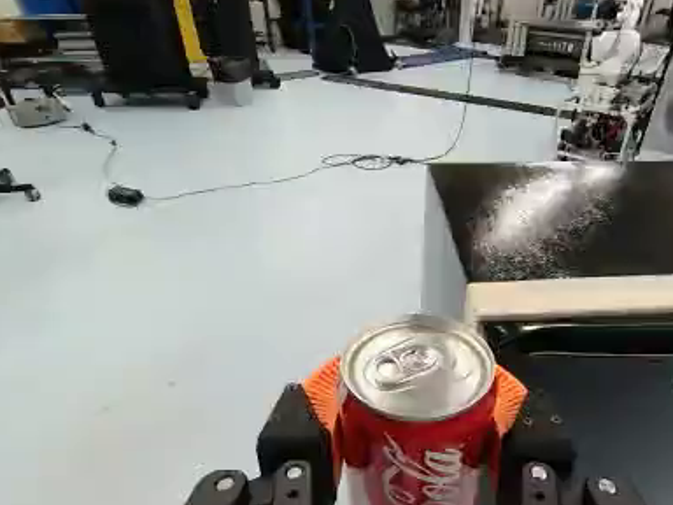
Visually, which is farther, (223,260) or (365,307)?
(223,260)

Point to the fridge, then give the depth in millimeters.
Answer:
[668, 455], 404 millimeters

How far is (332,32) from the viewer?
217.01 inches

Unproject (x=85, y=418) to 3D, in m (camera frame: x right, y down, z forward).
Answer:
(-0.679, 0.462, 1.258)

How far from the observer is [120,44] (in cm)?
409.3

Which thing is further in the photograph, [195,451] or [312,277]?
[312,277]

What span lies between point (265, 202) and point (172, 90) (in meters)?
2.391

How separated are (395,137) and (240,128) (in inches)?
48.46

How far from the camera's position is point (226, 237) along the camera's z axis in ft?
7.038

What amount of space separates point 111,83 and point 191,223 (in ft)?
8.783

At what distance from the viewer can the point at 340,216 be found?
2.264 m

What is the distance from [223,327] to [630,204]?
135.0 cm

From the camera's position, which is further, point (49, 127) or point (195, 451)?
point (49, 127)

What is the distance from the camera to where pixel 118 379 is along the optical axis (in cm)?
138.1

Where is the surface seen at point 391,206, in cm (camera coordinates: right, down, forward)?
(31.3, -25.0, 234.5)

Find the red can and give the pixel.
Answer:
(367,465)

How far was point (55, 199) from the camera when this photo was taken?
2633 mm

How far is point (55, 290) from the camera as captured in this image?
1.848 metres

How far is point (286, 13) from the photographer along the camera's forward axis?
706.9 cm
